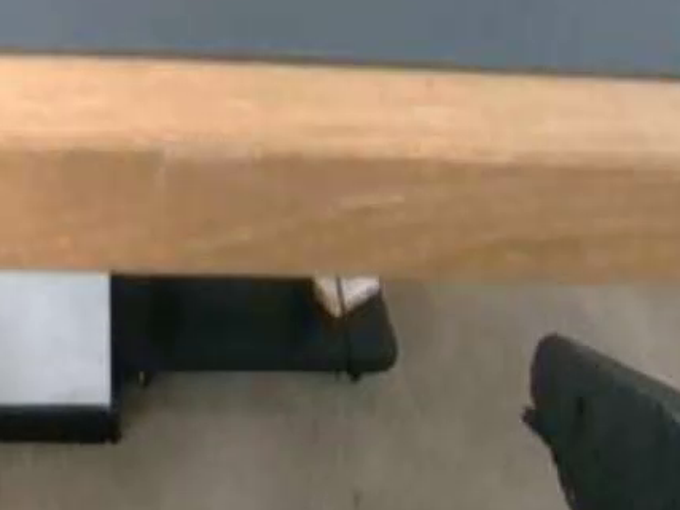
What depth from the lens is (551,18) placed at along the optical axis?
0.194 meters

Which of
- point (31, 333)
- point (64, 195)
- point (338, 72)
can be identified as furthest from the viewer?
point (31, 333)

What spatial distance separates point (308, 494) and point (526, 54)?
0.975m

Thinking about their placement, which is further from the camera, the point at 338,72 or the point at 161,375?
the point at 161,375

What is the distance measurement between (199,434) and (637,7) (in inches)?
39.38

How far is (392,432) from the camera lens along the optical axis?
1.217 metres

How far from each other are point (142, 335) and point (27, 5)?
1.059 m

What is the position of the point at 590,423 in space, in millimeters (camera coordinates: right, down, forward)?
(34, 18, 116)

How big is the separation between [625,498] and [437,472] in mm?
1101

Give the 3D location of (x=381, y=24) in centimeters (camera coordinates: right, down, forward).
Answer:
(0.8, -3.7, 17.8)

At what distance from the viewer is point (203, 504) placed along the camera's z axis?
1057 millimetres

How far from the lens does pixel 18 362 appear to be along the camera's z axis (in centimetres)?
103.6

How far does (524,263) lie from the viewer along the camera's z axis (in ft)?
0.542

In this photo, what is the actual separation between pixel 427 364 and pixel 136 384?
18.84 inches

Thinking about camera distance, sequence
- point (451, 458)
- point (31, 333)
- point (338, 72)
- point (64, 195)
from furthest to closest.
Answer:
point (451, 458)
point (31, 333)
point (338, 72)
point (64, 195)

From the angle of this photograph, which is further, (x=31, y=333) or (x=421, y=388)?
(x=421, y=388)

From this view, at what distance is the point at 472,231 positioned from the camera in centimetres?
15.9

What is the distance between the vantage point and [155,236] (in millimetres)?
143

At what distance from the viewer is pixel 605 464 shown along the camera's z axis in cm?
11.3

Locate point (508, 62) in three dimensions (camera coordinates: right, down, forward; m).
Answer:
(0.033, -0.029, 0.176)

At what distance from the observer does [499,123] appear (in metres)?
0.160
